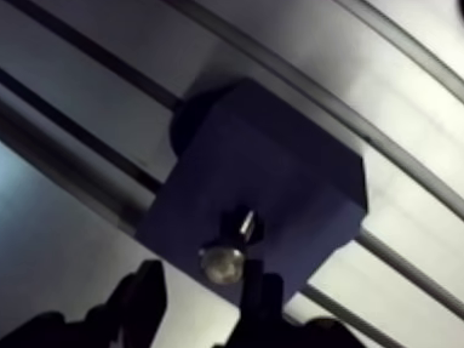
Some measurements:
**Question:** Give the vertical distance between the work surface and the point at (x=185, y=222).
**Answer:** 6.9 cm.

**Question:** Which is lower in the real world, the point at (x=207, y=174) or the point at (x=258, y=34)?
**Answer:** The point at (x=258, y=34).

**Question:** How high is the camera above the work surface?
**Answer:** 23.9 cm.

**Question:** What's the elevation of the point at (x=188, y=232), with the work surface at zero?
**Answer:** 6.8 cm.

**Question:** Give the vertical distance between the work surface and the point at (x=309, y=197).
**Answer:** 6.9 cm.

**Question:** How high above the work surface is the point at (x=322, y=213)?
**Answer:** 7.0 cm.

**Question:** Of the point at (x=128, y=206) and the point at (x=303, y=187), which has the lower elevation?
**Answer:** The point at (x=128, y=206).

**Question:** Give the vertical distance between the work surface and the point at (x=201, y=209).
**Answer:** 6.9 cm.

